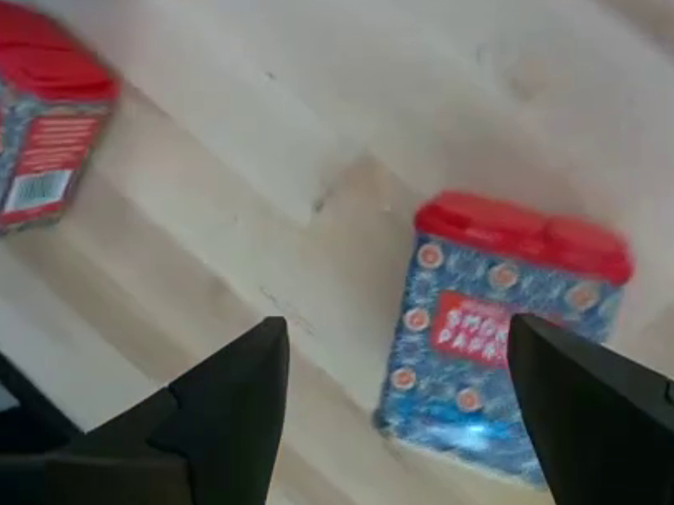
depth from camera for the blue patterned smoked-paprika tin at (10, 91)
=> Maybe 20.6cm.
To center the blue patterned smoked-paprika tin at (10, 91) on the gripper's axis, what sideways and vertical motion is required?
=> Shift 14.5cm to the left and 4.2cm up.
